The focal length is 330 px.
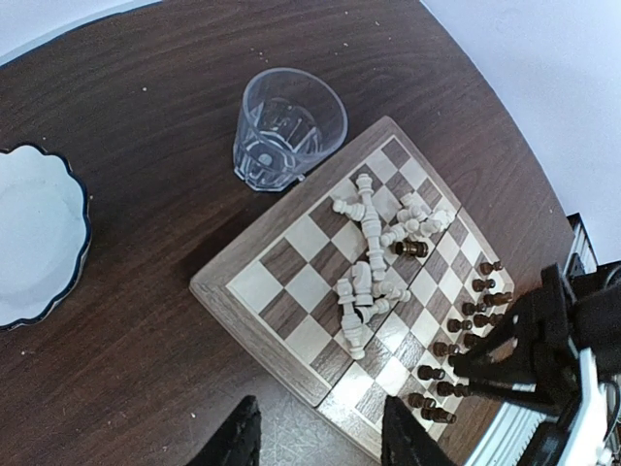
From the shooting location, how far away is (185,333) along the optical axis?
0.242 meters

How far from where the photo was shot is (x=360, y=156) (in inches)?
12.91

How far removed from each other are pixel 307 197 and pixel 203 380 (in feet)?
0.592

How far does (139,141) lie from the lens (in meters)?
0.260

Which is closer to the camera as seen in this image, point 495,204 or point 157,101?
point 157,101

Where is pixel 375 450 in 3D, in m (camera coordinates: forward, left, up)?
(0.257, -0.052, -0.191)

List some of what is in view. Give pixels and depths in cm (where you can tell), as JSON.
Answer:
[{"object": "dark brown tabletop", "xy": [146, 97], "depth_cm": 27.1}, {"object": "clear plastic cup", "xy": [288, 126]}]

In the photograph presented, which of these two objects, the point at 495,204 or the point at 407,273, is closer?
the point at 407,273

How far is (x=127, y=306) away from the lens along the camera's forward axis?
0.227 m

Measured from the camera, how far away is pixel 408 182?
0.347 m

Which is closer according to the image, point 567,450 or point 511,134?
point 567,450

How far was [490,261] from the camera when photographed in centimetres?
37.9

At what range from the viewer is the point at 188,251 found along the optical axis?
25.9 centimetres

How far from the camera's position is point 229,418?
0.077 meters

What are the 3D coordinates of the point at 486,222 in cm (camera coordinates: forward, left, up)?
(43.3, -24.3, 2.9)

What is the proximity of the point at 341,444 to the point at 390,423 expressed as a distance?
233mm

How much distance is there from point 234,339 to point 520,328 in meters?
0.217

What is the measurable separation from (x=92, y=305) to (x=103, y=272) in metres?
0.028
